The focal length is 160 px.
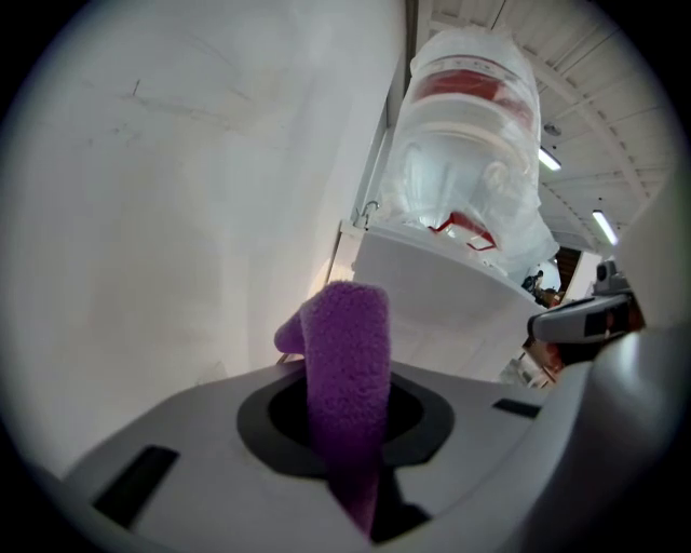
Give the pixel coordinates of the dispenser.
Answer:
[454, 304]

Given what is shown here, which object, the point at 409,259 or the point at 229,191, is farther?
the point at 229,191

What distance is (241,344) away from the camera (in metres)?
0.415

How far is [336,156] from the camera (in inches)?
22.70

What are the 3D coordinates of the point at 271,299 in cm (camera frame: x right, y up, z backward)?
(-24.5, -7.8, -52.3)

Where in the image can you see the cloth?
[348,388]

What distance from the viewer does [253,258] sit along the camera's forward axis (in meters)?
0.373

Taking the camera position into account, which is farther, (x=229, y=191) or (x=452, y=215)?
(x=229, y=191)

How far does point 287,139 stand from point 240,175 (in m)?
0.165

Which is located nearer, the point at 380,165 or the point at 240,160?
the point at 240,160

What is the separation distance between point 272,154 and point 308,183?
7.61 inches

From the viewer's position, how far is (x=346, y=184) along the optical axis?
823mm

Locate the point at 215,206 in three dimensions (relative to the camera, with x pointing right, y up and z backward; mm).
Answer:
(-220, 121, -224)

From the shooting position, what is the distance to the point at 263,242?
392mm

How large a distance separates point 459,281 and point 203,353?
0.484 m

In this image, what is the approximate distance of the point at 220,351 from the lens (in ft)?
1.092

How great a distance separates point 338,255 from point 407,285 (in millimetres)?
876

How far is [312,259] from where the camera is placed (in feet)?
2.528

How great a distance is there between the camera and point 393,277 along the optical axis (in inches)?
6.53
